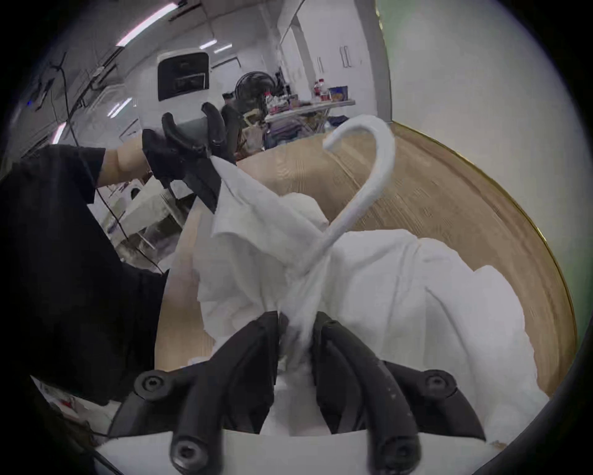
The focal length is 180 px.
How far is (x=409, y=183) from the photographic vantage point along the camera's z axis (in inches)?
10.02

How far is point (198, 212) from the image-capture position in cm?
38.4

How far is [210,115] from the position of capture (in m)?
0.108

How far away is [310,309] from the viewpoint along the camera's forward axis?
9.5 centimetres

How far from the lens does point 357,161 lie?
0.334m

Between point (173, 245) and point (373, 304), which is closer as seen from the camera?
point (373, 304)

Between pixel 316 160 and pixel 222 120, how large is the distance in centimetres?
29.8

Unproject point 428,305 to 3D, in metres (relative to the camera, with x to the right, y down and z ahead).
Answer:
(0.120, 0.062, 0.122)

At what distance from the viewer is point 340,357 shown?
0.061 meters

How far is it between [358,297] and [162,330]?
0.291m

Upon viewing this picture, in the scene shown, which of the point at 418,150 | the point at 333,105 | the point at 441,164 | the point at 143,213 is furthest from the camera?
the point at 143,213

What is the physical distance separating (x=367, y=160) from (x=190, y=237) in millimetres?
410

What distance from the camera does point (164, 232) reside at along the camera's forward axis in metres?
1.507

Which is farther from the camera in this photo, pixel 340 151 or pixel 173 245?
pixel 173 245

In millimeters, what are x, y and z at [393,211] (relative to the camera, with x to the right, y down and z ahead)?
(139, -37, 227)

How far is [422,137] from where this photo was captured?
357 millimetres

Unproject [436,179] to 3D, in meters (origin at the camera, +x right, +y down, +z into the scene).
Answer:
(0.258, -0.107, 0.244)

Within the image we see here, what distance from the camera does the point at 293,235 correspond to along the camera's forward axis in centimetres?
10.5

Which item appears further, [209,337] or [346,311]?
[209,337]

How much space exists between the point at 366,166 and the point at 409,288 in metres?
0.264

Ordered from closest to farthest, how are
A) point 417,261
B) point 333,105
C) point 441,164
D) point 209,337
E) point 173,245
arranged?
1. point 417,261
2. point 209,337
3. point 441,164
4. point 333,105
5. point 173,245

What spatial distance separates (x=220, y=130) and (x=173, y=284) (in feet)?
0.906

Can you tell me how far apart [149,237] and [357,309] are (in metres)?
2.145
